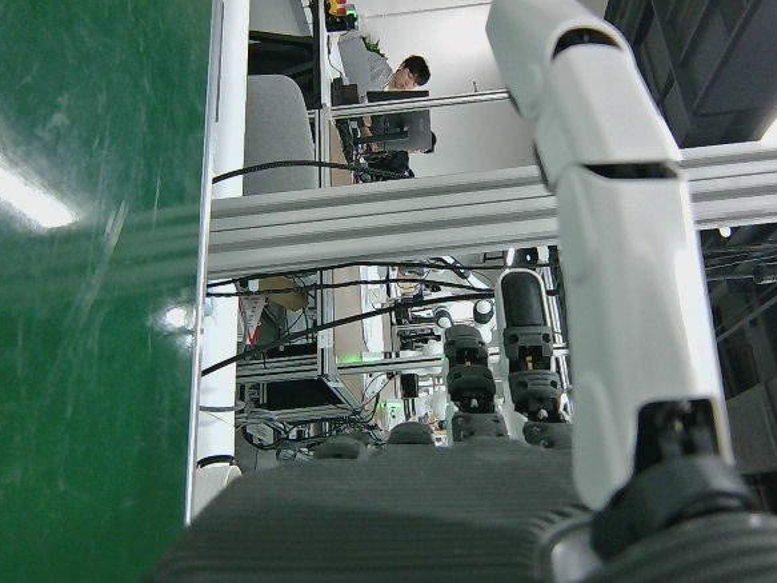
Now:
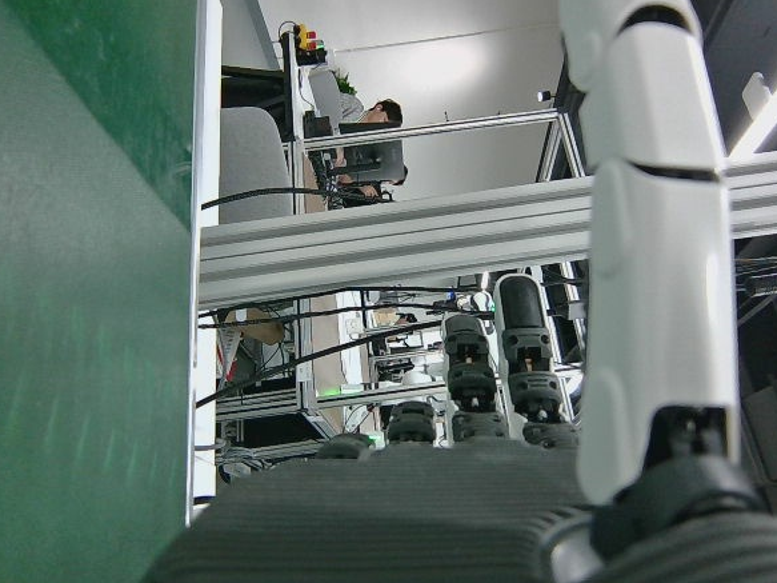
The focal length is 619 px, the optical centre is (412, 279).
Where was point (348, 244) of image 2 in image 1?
[359, 220]
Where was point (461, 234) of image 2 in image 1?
[470, 212]
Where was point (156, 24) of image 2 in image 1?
[173, 4]
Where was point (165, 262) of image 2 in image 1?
[178, 235]
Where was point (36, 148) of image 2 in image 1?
[53, 131]
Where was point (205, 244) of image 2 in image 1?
[222, 216]
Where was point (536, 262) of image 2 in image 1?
[543, 242]
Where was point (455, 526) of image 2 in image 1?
on the gripper
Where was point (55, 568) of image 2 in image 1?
[67, 515]
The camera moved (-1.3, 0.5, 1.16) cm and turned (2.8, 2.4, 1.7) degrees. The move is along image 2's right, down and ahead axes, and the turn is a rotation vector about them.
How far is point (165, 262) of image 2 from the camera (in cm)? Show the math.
Same point in image 1: (178, 235)
Lens distortion: small
Without the rotation = (178, 235) rotated by (-2.8, -2.4, -1.7) degrees = (148, 272)
Parallax in x = 148 - 165 = -17 px
Pixels from centre = 148 - 412 = -264 px
Depth = (focal length * move right - pixels from centre * move ahead) / parallax = (619 * (-1.3) - (-264) * 1.16) / (-17) = (-804.7 - (-306.24)) / (-17) = -498.46 / (-17) = 29.3 cm
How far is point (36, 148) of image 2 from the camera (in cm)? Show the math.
Same point in image 1: (53, 131)
Lens distortion: small
Without the rotation = (53, 131) rotated by (-2.8, -2.4, -1.7) degrees = (17, 170)
Parallax in y = 170 - 148 = 22 px
Pixels from centre = 170 - 279 = -109 px
Depth = (focal length * move down - pixels from centre * move ahead) / parallax = (619 * 0.5 - (-109) * 1.16) / 22 = (309.5 - (-126.44)) / 22 = 435.94 / 22 = 19.8 cm
